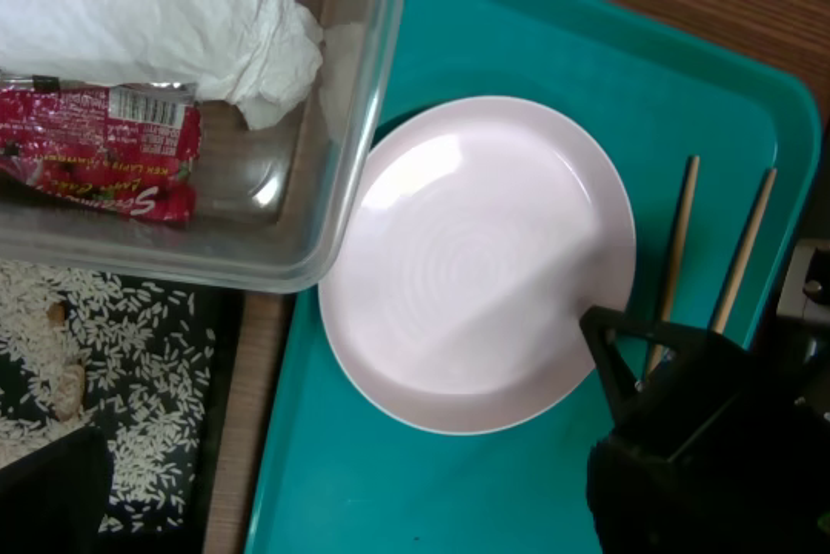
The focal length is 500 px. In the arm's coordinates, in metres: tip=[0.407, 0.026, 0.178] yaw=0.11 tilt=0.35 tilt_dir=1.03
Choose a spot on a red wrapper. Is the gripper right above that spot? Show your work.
Red wrapper: at (96, 143)
Going straight down, the gripper lands at: (277, 283)
Gap right in the image ≈ -0.081 m
Gap up in the image ≈ 0.069 m
Image right, in the arm's axes = (cos(yaw), sin(yaw)) = (cos(0.11), sin(0.11)) = (0.994, 0.110)
Image up, in the arm's axes = (-sin(yaw), cos(yaw)) = (-0.110, 0.994)
Move = gap right × image right + gap up × image up = -0.081 × (0.994, 0.110) + 0.069 × (-0.110, 0.994) = (-0.088, 0.060) m
Target = tip + move = (0.407, 0.026) + (-0.088, 0.060) = (0.319, 0.086) m
Length of the move = √((-0.088)² + 0.060²) = 0.107 m
Lined up (within 0.02 m)? 0.107 ≥ 0.02, so no
